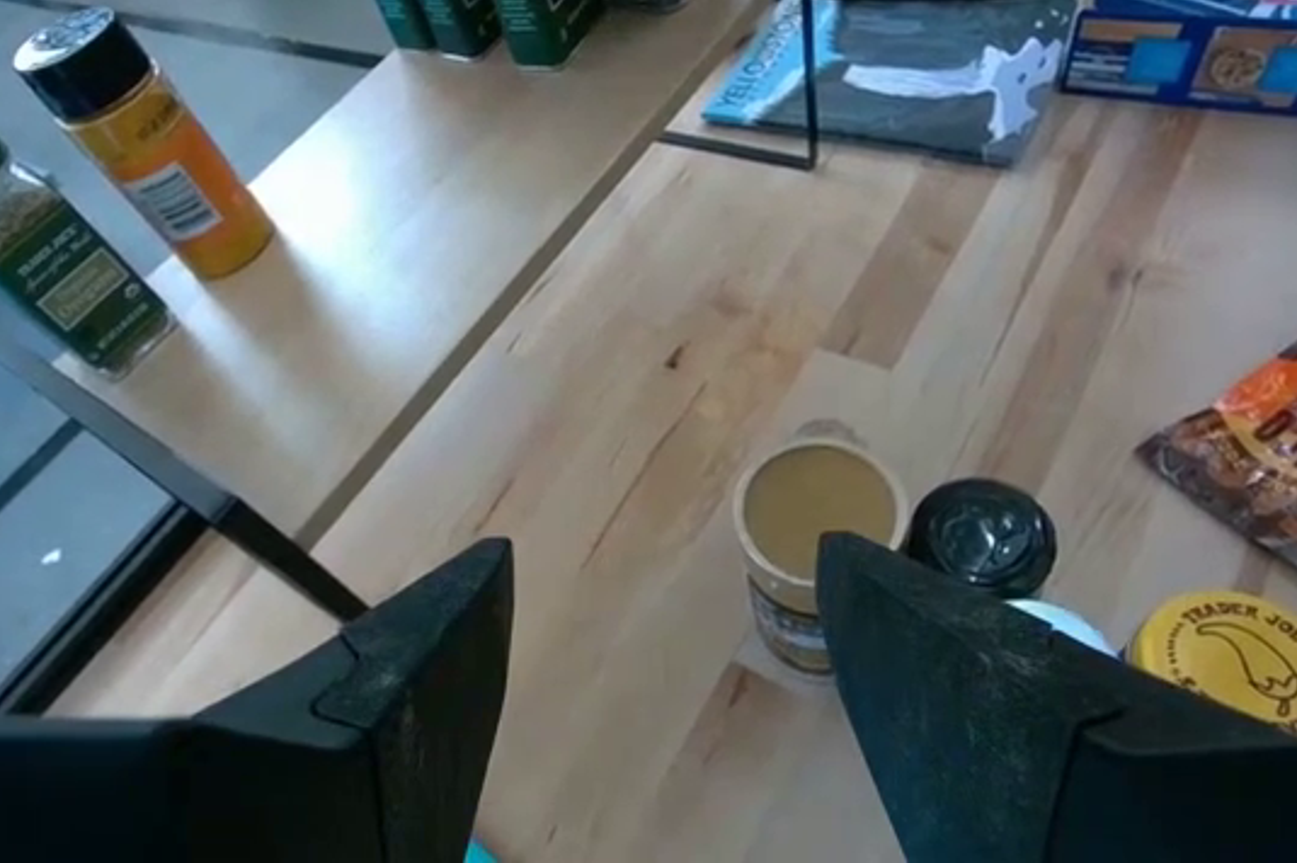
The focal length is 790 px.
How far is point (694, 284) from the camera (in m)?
0.49
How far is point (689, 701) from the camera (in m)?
0.35
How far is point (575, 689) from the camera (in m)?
0.37
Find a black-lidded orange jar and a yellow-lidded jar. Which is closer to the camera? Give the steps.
Black-lidded orange jar: at (151, 141), depth ≈ 32.7 cm
Yellow-lidded jar: at (1240, 665), depth ≈ 21.4 cm
Compare the depths: 21.4 < 32.7
Closer: yellow-lidded jar
